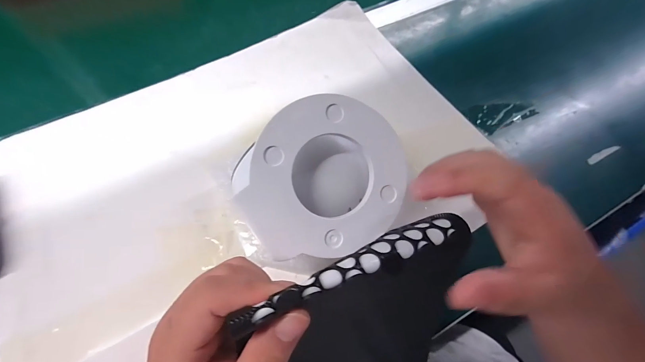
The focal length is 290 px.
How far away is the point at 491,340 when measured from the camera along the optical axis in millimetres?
401

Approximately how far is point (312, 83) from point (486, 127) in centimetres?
21.7

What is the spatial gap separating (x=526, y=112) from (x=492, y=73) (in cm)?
8.5

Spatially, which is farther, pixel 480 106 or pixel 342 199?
pixel 480 106

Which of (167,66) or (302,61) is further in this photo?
(167,66)

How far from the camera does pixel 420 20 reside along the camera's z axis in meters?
0.414

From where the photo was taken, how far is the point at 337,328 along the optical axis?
266 millimetres

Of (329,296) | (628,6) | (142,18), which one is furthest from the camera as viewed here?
(142,18)

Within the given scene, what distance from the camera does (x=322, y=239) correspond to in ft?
0.537

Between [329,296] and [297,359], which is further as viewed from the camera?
[329,296]

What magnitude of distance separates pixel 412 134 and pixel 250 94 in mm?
207

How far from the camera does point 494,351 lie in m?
0.379

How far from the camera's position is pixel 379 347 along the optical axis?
25.7cm

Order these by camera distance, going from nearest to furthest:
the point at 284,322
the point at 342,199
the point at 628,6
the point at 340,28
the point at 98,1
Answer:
the point at 284,322 < the point at 342,199 < the point at 340,28 < the point at 628,6 < the point at 98,1

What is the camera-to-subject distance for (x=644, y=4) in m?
0.505

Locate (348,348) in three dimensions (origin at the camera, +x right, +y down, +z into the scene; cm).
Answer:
(2.4, 15.2, 25.9)

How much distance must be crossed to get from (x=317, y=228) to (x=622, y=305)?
18.7 cm

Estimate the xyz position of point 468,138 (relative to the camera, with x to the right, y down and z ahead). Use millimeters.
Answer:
(170, -50, 332)

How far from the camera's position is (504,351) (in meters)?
0.386

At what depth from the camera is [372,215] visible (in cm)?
17.1

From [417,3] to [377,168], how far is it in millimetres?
390

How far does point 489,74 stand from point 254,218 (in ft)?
1.286

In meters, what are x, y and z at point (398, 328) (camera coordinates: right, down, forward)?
(0.069, 0.135, 0.260)
